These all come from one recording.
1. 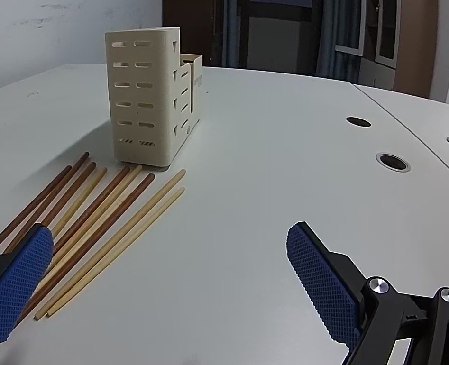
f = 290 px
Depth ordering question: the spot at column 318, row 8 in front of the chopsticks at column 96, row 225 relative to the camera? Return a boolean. false
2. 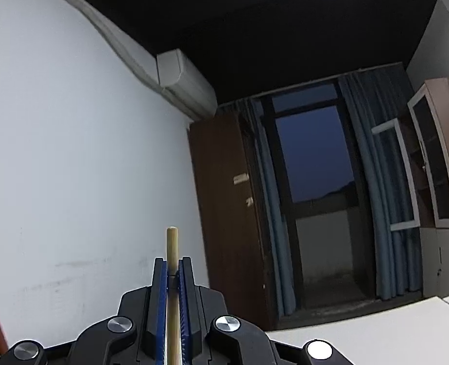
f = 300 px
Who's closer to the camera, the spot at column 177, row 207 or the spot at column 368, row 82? spot at column 177, row 207
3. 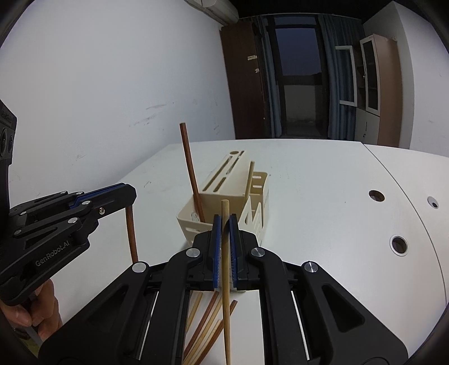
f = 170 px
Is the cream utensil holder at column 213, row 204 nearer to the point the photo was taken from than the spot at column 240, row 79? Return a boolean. true
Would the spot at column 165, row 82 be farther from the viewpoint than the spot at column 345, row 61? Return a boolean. false
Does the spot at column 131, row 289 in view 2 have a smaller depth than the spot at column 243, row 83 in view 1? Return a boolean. false
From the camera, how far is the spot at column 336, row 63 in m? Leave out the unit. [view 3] 1.951
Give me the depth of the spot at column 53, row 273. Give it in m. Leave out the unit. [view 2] 0.895
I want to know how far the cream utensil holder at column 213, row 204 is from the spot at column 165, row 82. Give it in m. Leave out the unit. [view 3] 1.189
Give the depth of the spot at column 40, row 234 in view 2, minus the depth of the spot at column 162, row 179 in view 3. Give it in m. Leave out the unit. 0.195
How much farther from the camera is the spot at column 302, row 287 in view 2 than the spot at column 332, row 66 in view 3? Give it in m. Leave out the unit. 1.153
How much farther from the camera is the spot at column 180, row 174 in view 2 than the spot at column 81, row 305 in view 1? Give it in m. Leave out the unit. 2.036
